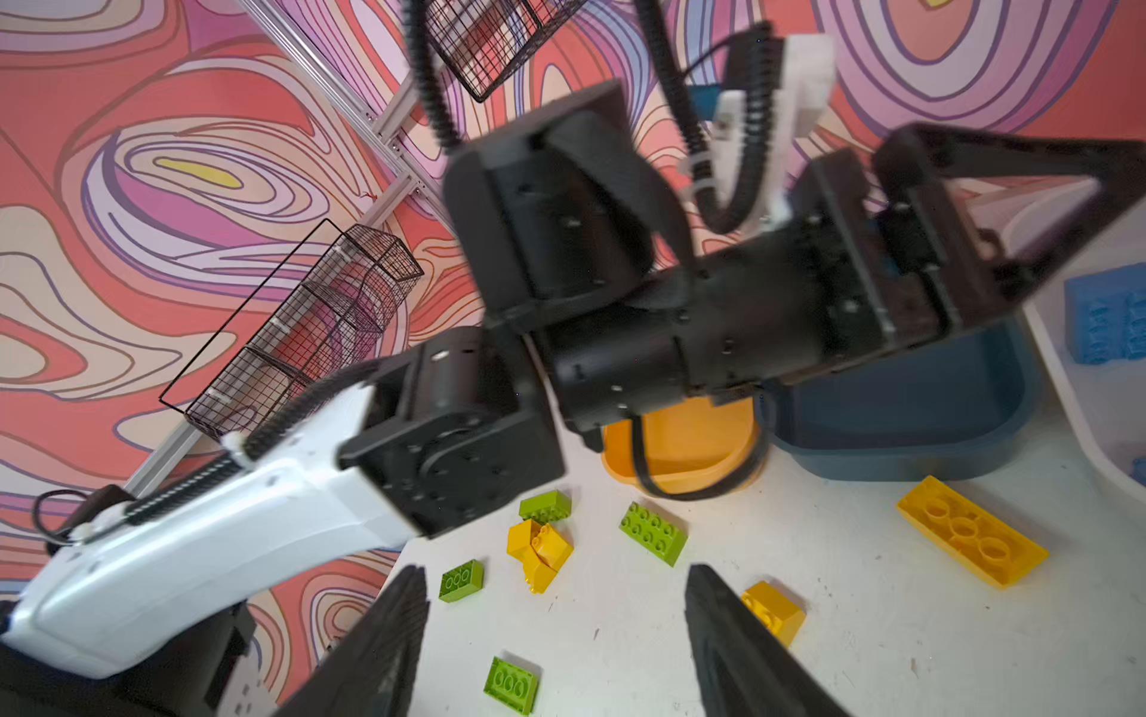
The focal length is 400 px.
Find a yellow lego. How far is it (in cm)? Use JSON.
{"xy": [980, 541], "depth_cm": 25.1}
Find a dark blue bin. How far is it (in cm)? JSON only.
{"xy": [917, 414], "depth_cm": 32.8}
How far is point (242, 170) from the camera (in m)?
0.646
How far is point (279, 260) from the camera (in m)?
0.670
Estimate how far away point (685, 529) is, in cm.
40.2
